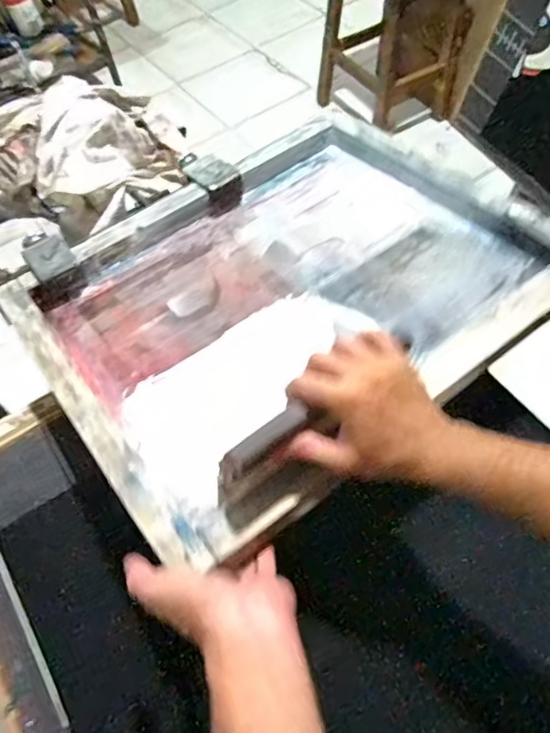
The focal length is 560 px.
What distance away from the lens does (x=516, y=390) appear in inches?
56.40

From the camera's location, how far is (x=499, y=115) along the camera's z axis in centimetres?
144.6

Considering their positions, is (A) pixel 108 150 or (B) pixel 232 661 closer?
(B) pixel 232 661

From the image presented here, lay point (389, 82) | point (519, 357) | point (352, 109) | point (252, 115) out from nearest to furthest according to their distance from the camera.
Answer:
point (519, 357) < point (389, 82) < point (352, 109) < point (252, 115)

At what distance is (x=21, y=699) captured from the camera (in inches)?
20.29

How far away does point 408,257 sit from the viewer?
26.93 inches

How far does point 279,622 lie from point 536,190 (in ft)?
4.952

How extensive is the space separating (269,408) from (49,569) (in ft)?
0.933

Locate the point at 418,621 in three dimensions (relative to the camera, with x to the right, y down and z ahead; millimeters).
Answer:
(143, 253, 558)

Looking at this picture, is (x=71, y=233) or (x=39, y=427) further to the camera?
(x=71, y=233)

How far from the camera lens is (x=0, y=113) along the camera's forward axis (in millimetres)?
839

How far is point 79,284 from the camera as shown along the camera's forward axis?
0.714m

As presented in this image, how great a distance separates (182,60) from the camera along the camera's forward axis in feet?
8.027

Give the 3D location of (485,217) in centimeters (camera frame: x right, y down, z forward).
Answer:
(26.6, -18.8, 71.1)

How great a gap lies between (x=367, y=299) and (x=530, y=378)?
38.00 inches

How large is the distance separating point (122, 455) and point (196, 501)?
3.23 inches

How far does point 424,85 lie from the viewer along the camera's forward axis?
190.8 cm

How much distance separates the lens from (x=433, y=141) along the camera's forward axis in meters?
2.030

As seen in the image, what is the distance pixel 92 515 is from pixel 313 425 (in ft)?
1.036

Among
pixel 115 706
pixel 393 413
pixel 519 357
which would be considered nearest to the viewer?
pixel 393 413

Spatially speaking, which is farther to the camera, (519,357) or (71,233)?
(519,357)

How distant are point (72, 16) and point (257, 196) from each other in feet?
7.045

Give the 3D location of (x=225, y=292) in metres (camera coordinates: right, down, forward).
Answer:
(-0.062, -0.093, 0.699)
